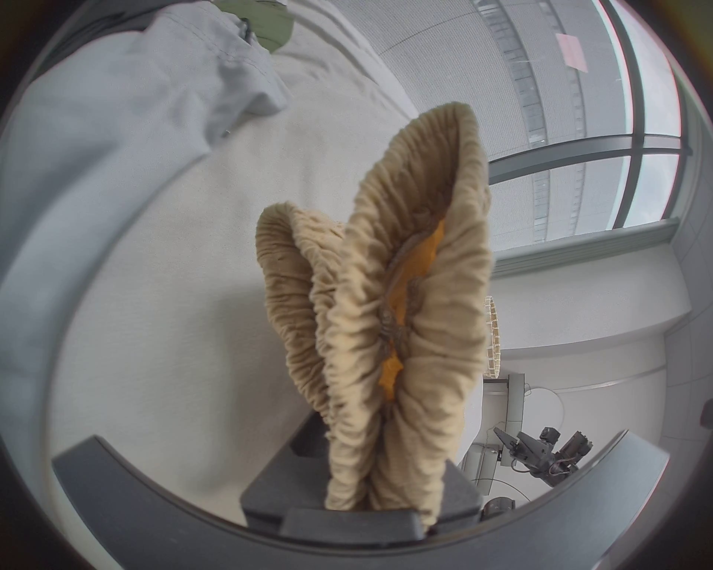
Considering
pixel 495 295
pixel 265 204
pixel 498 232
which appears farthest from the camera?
pixel 495 295

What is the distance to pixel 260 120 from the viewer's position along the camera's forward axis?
0.335ft

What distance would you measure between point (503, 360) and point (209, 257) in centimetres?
258.5

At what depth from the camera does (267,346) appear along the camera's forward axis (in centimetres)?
9.6

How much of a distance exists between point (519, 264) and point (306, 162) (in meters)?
2.07

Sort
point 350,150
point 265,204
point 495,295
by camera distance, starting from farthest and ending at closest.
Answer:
point 495,295 → point 350,150 → point 265,204

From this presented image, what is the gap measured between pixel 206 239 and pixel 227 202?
2.5cm

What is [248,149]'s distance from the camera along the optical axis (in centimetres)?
9.7

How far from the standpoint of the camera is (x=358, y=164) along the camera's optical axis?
7.62 inches

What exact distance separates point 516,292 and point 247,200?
7.204ft

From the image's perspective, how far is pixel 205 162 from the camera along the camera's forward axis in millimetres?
77

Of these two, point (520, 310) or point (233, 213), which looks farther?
point (520, 310)

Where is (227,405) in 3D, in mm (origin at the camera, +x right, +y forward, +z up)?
(-62, 72, -58)

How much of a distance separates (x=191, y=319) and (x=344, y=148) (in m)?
0.20

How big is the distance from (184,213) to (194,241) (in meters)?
0.02

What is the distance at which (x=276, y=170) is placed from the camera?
11.2 centimetres

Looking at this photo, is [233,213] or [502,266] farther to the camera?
[502,266]

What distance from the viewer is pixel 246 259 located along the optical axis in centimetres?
9.3

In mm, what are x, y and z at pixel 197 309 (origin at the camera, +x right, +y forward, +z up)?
(-72, 72, -11)

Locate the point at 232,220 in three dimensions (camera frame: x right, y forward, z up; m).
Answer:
(-0.066, 0.089, 0.034)

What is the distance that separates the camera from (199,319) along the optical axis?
0.07 metres

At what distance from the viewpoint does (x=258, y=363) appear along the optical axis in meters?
0.09

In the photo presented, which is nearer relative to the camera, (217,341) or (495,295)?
(217,341)
